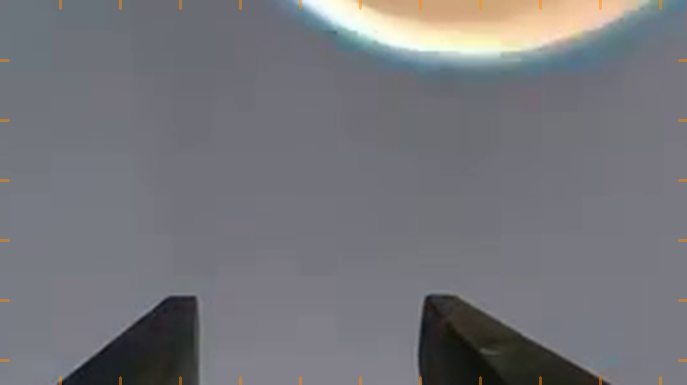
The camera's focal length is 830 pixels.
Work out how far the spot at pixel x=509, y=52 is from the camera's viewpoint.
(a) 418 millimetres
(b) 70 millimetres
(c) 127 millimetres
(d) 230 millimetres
(c) 127 millimetres

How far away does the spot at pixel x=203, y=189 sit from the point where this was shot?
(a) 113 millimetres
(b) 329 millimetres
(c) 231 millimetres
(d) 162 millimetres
(c) 231 millimetres

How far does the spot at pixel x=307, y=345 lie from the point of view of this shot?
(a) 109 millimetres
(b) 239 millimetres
(b) 239 millimetres

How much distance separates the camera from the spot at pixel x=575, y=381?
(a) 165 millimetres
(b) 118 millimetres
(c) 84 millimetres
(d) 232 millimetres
(c) 84 millimetres

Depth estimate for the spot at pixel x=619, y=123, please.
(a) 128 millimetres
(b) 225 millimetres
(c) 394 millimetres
(b) 225 millimetres

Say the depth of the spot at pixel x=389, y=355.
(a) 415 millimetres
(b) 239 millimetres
(b) 239 millimetres

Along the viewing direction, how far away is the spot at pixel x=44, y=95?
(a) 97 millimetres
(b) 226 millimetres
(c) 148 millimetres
(b) 226 millimetres

